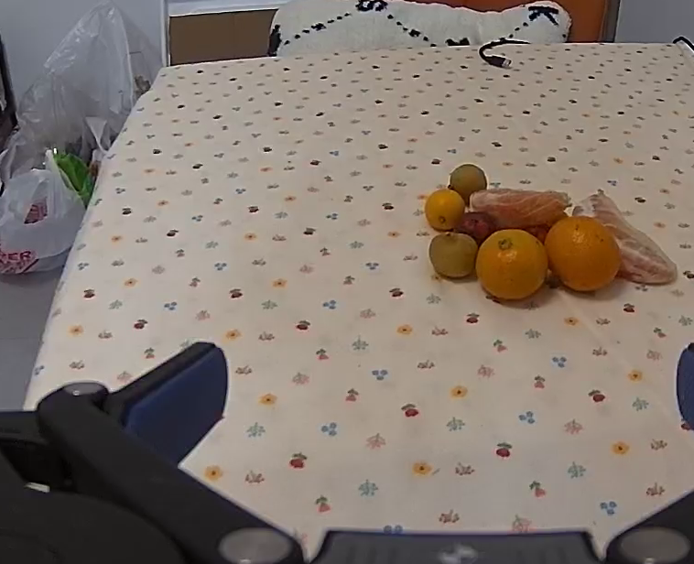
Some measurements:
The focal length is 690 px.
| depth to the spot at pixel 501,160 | 49.6 centimeters. |
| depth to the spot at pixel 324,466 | 28.7 centimeters. |
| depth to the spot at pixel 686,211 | 43.1 centimeters. |
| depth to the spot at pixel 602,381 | 31.5 centimeters. |
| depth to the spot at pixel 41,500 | 6.9 centimeters. |
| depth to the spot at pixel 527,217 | 38.4 centimeters. |
